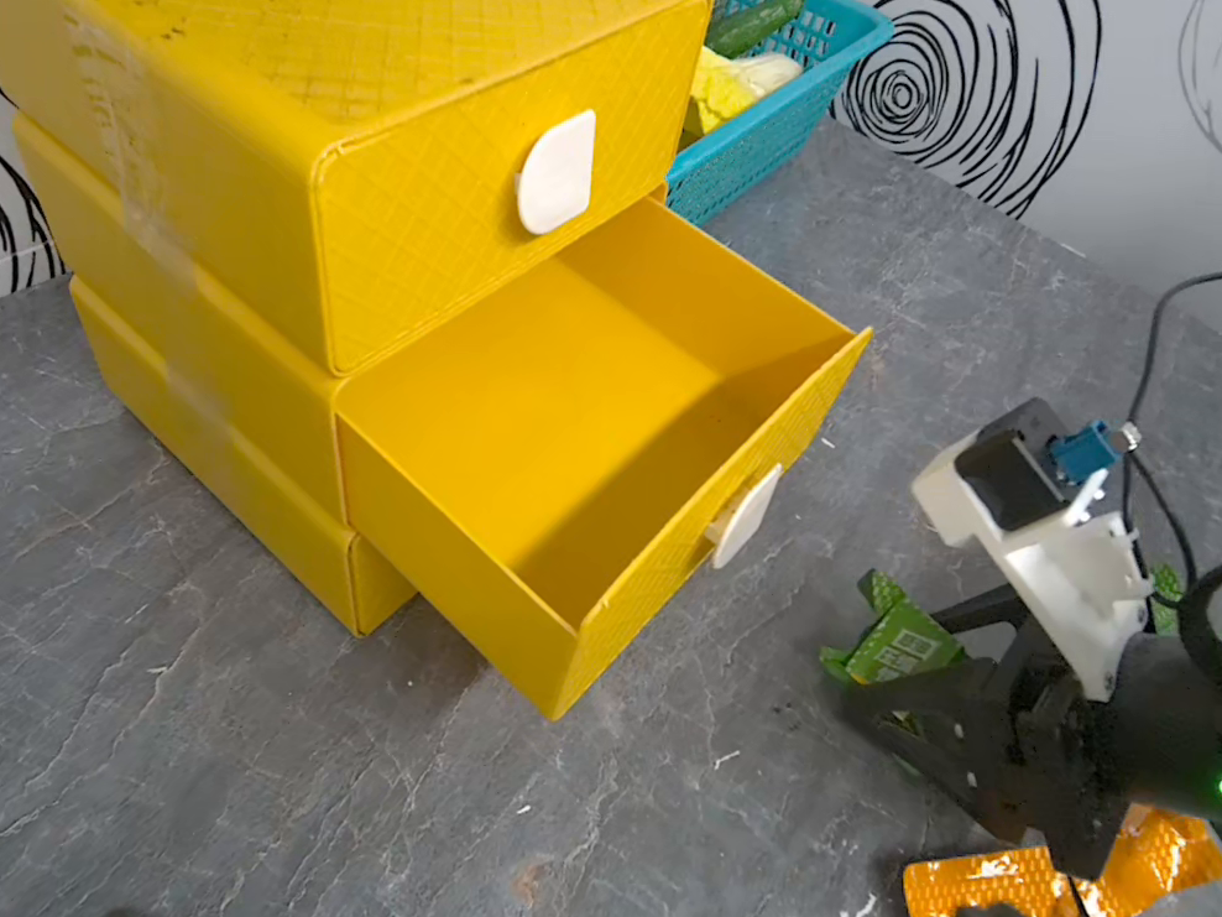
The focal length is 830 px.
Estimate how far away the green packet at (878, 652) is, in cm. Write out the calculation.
Real size ≈ 4.3 cm
Edge pixels: (849, 683), (919, 609)
Size in the image = √((919 - 849)² + (683 - 609)²) = 102 px
Distance from the camera = focal length × real size / size in the image = 830 × 4.3 / 102 = 35.0 cm
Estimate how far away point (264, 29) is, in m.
0.252
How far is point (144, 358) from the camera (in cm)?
36.8
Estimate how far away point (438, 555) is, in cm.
27.5
